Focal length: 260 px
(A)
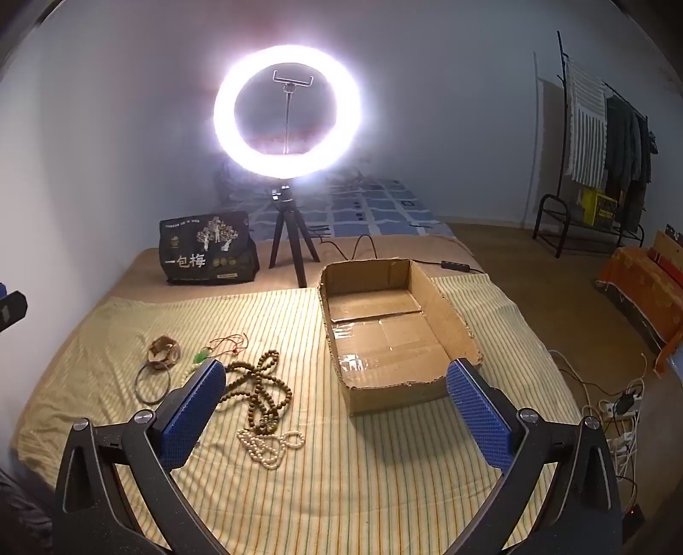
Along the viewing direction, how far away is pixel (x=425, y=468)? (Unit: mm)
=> 217
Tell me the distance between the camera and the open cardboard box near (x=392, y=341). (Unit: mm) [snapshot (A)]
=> 378
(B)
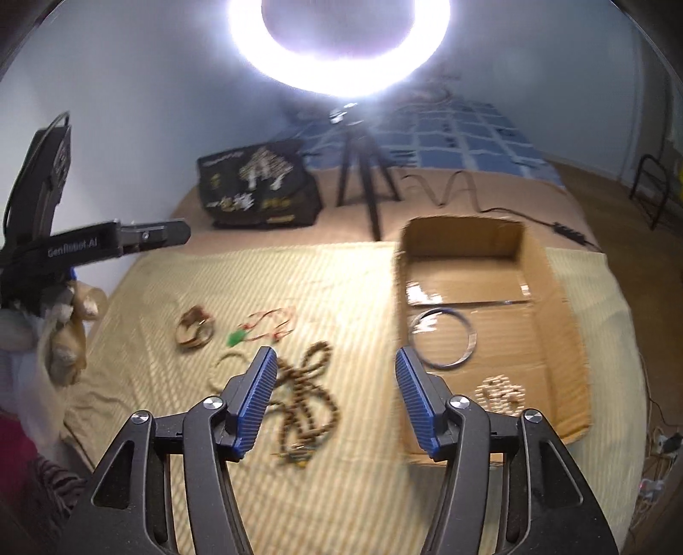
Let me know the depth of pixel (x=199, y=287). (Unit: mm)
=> 395
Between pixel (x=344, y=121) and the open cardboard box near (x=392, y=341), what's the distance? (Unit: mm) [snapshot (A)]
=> 394
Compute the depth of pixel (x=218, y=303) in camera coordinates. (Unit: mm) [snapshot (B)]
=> 364
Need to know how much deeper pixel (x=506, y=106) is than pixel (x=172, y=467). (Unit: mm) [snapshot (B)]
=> 822
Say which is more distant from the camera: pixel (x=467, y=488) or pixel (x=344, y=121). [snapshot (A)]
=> pixel (x=344, y=121)
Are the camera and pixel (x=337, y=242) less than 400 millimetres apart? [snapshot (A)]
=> No.
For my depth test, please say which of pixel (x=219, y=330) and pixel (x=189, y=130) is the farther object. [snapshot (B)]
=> pixel (x=189, y=130)
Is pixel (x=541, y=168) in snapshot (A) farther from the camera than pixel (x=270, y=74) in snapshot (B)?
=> Yes.
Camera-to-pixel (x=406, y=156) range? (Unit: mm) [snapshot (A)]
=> 1604
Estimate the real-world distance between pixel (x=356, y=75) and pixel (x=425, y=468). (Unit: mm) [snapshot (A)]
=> 1898
